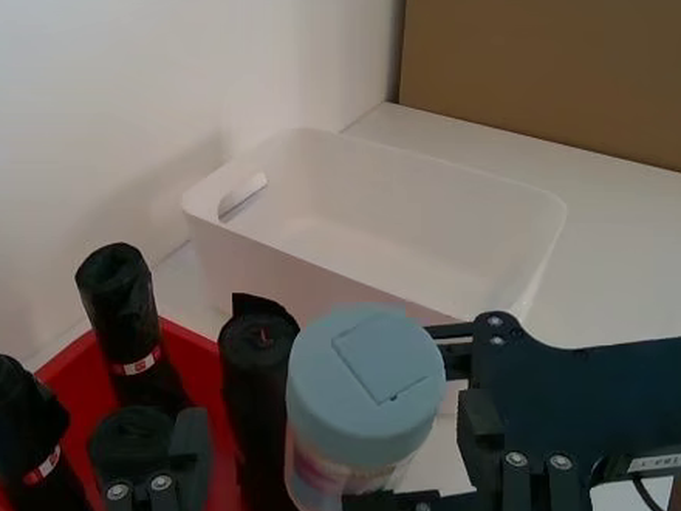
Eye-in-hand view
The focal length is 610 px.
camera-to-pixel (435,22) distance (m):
0.880
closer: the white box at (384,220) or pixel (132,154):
pixel (132,154)
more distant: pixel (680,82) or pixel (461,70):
pixel (461,70)
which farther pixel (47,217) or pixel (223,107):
pixel (223,107)
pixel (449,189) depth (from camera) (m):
0.591
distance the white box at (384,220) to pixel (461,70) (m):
0.365
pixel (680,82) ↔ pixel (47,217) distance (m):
0.745
